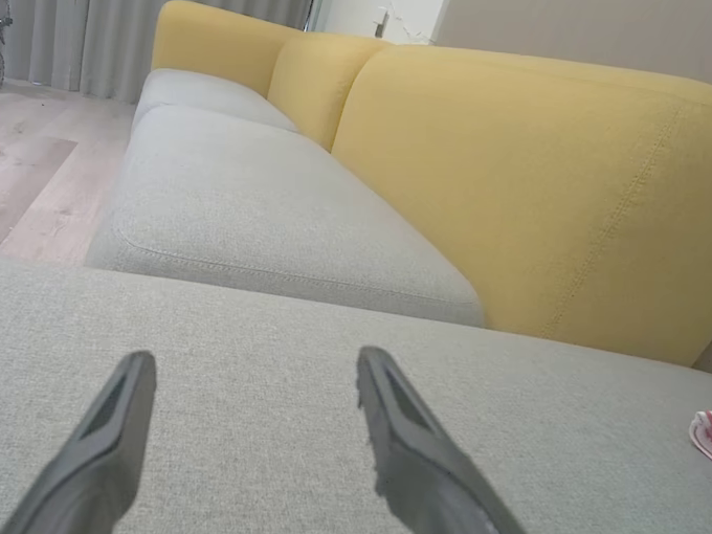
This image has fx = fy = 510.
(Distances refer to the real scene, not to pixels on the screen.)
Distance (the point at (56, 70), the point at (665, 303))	3.62 meters
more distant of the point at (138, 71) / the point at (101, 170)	the point at (138, 71)
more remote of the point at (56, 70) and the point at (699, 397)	the point at (56, 70)
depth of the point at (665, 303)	0.77 meters
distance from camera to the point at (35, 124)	2.22 meters
